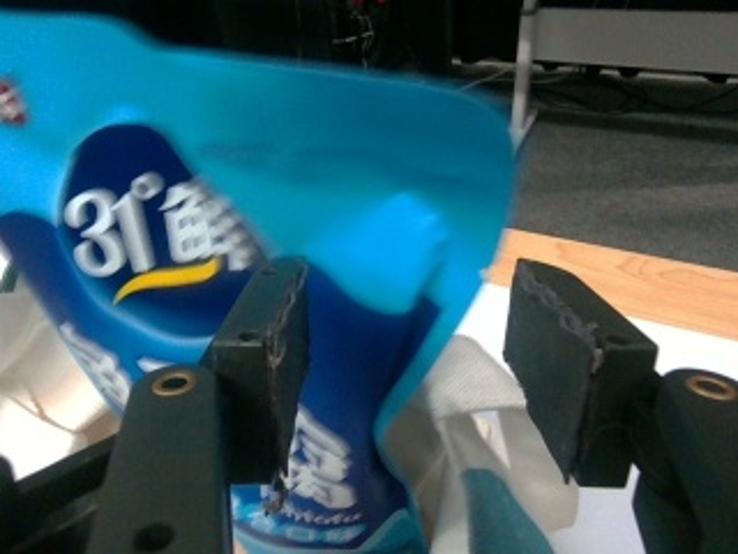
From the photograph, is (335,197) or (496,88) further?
(496,88)

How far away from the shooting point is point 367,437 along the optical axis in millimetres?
130

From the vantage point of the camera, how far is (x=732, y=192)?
4.507 feet

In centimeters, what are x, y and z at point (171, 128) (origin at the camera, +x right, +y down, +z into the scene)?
(-4.4, -3.3, 11.0)

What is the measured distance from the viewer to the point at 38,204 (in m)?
0.14

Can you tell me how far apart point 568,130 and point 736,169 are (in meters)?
0.49

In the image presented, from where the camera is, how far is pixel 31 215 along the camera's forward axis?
0.14 m

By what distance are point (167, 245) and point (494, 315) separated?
0.915ft

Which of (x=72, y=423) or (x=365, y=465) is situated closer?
(x=365, y=465)

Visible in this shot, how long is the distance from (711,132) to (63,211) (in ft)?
6.26

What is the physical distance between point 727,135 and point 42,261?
1.91m

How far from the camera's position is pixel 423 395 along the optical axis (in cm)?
12.8

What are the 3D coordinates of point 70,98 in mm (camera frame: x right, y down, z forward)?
(-71, -42, 117)

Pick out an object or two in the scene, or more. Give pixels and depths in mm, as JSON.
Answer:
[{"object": "pouch", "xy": [220, 231], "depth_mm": 124}]

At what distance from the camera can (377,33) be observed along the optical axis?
1.86 meters

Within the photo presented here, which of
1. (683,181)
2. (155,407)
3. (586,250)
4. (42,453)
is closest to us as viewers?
(155,407)

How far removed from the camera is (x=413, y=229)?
99 millimetres

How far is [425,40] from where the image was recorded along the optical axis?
1.73 metres
